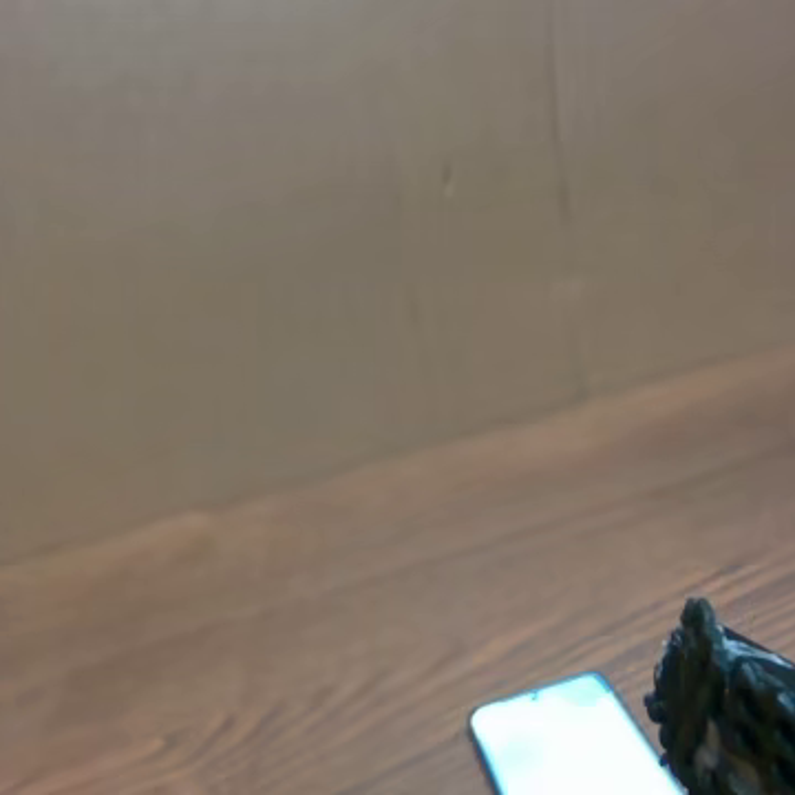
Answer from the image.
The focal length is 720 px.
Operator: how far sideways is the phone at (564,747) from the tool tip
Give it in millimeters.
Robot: right 114
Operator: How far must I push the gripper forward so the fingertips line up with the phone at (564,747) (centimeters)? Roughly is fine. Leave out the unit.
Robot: 17
